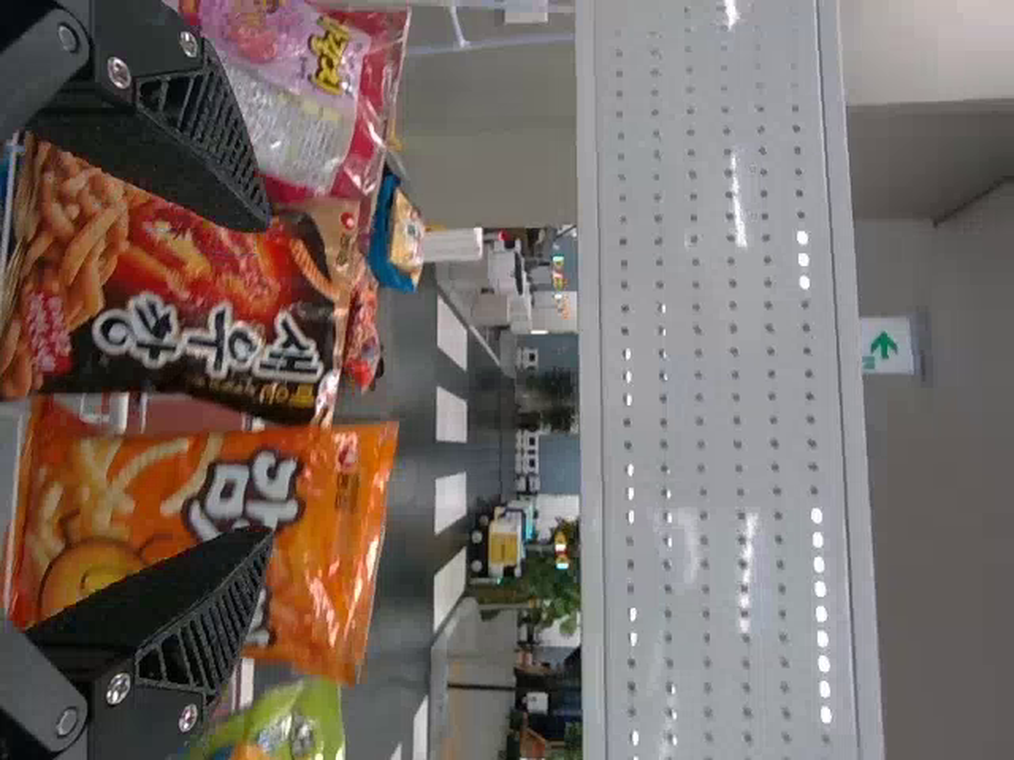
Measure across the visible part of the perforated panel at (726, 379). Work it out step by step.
Physical span ≈ 19.0 cm
Edge pixels: (580, 382), (861, 377)
Apparent span = sqrt((861 - 580)^2 + (382 - 377)^2) = 281 px
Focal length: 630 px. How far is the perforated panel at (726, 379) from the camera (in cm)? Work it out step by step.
Distance from the camera = focal length * physical span / apparent span = 630 * 19.0 / 281 = 42.6 cm
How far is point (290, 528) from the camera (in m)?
0.384
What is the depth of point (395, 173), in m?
1.656
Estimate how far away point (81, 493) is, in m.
0.364
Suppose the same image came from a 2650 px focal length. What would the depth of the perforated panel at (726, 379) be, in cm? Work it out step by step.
Distance from the camera = focal length * physical span / apparent span = 2650 * 19.0 / 281 = 179.2 cm
